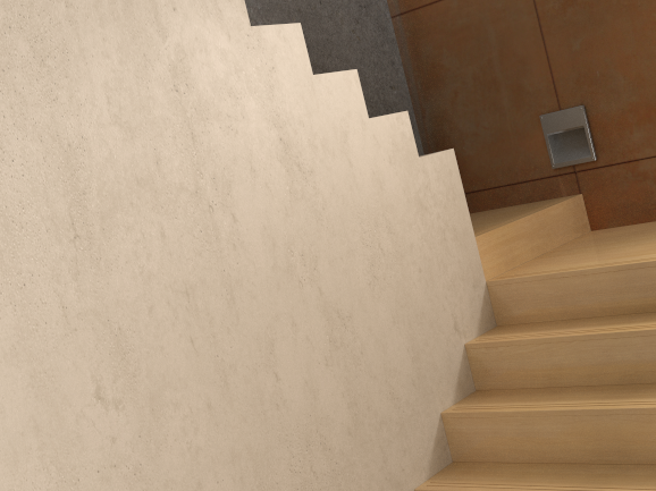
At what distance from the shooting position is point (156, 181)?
9.08ft

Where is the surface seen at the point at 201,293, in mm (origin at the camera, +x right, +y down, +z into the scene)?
(-358, 134, 2845)

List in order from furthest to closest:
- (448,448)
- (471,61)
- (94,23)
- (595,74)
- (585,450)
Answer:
(471,61) > (595,74) > (448,448) > (585,450) > (94,23)

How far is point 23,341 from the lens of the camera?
2389 mm

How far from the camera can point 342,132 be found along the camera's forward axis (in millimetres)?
3433

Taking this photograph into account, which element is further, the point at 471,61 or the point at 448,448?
the point at 471,61

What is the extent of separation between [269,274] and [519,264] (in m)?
1.50

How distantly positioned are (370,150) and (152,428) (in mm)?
1351

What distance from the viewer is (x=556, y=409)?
336cm

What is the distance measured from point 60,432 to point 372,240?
1395mm

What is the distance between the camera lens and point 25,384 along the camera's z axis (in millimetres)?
2381

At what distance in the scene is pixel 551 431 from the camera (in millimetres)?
3385

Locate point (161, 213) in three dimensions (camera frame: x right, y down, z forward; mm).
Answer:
(-461, -88, 2770)

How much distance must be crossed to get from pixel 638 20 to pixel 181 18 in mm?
2351

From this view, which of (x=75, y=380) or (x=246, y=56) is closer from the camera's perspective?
(x=75, y=380)

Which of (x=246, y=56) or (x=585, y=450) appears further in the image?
(x=585, y=450)

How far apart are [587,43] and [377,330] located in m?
1.94

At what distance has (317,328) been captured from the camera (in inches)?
126

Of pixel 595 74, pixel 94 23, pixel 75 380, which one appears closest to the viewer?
pixel 75 380

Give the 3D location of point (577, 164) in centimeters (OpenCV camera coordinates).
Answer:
(116, -38, 473)

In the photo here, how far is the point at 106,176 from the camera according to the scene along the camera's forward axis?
2.64m

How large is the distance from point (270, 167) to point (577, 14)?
82.9 inches

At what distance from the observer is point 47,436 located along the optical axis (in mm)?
2408
